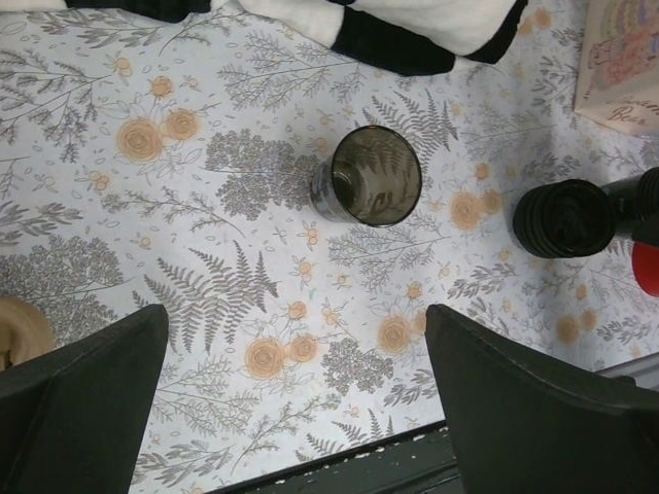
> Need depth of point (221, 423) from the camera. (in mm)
Approximately 416 mm.
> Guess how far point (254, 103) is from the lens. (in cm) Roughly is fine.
Approximately 44 cm.
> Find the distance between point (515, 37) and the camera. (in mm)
Approximately 581 mm.
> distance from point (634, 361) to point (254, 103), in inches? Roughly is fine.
Approximately 25 in.
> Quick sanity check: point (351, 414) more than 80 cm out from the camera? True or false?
False.
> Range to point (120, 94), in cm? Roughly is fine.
Approximately 39 cm.
